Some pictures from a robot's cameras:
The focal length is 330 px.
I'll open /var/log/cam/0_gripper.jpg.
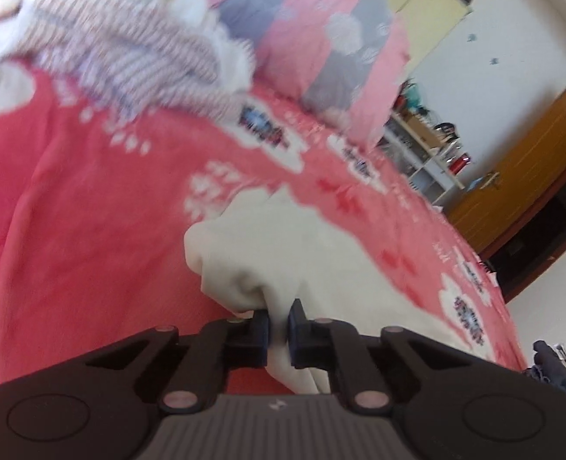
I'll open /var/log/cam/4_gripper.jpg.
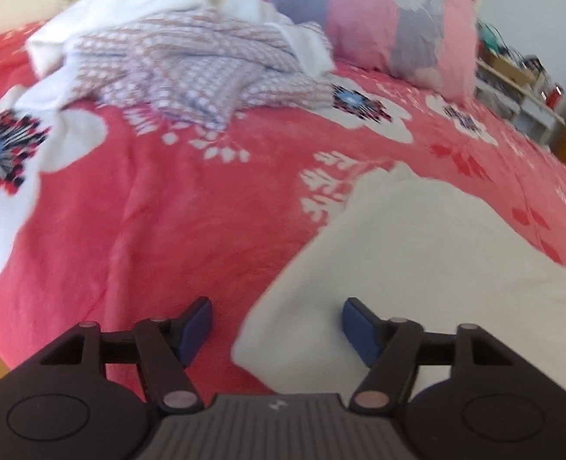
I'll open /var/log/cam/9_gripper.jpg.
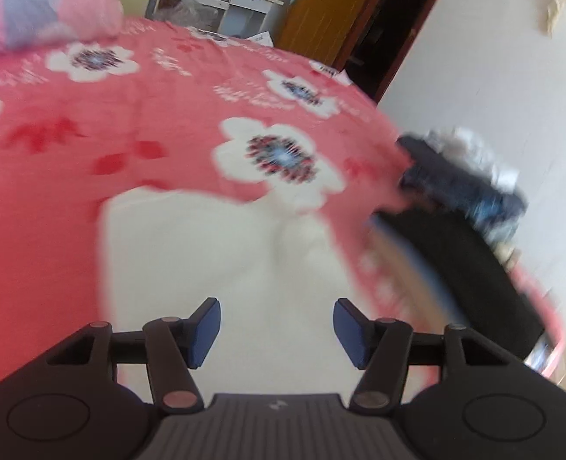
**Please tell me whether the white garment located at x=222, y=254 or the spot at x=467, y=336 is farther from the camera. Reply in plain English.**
That would be the white garment located at x=222, y=254.

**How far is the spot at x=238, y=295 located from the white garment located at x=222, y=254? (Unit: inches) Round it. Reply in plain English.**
About 2 inches.

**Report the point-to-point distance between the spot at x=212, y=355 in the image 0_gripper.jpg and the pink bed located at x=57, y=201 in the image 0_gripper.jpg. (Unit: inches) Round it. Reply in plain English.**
The distance is about 6 inches.

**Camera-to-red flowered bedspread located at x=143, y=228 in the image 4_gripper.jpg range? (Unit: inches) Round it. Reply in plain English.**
It's roughly 7 inches from the lens.

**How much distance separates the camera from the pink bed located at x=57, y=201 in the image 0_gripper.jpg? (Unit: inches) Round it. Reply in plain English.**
It's about 7 inches away.

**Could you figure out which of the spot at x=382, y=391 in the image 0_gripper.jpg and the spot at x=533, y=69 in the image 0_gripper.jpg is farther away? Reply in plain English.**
Looks like the spot at x=533, y=69 in the image 0_gripper.jpg.

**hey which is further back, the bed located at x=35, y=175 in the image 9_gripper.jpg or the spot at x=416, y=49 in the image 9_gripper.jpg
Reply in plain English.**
The spot at x=416, y=49 in the image 9_gripper.jpg is farther.

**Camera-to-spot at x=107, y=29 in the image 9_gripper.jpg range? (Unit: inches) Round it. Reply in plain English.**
Depth: 25 inches.

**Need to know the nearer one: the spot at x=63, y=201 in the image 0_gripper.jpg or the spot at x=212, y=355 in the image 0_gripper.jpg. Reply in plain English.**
The spot at x=212, y=355 in the image 0_gripper.jpg sits closer.

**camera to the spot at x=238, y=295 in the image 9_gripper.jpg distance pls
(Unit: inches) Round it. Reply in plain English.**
Roughly 12 inches from the viewpoint.

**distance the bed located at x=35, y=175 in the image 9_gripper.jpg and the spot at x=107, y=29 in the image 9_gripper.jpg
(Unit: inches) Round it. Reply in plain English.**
~23 inches

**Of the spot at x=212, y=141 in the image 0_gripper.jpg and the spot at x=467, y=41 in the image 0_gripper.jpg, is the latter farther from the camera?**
yes

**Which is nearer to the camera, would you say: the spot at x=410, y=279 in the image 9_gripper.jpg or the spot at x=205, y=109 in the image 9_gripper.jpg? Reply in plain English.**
The spot at x=410, y=279 in the image 9_gripper.jpg is closest.

